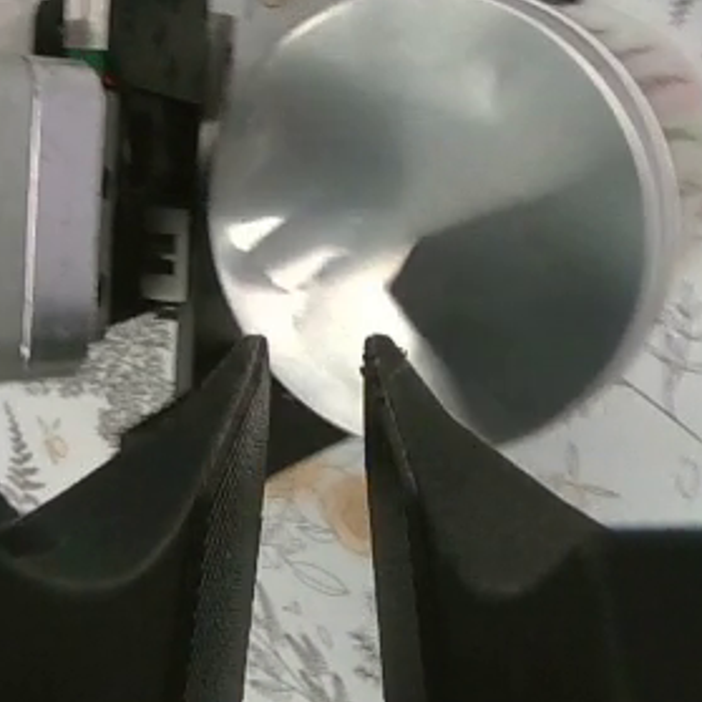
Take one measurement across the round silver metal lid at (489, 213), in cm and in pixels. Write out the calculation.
Physical span ≈ 8.5 cm
Endpoints: (210, 193), (669, 226)
Apparent span = √((669 - 210)² + (226 - 193)²) = 460 px
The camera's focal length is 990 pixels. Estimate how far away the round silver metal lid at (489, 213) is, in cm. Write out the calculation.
Depth = focal length · physical span / apparent span = 990 · 8.5 / 460 = 18.3 cm
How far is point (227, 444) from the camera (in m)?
0.104
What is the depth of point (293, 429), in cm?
20.6
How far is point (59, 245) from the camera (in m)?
0.123
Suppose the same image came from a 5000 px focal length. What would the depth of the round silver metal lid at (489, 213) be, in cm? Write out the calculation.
Depth = focal length · physical span / apparent span = 5000 · 8.5 / 460 = 92.4 cm
